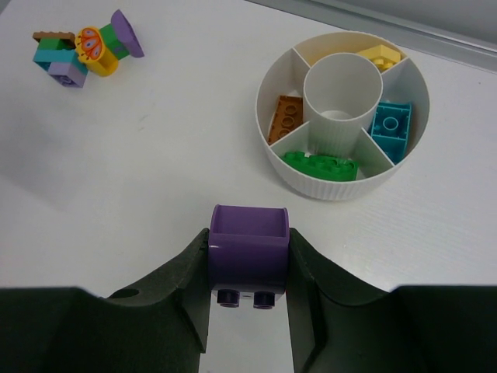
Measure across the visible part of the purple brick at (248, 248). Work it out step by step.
Real size ≈ 3.7 cm
Edge pixels: (246, 292), (250, 207)
Size in the image = √((250 - 246)² + (292 - 207)²) = 85 px
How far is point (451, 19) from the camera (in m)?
0.38
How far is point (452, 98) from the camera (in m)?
0.34
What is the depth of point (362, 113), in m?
0.29
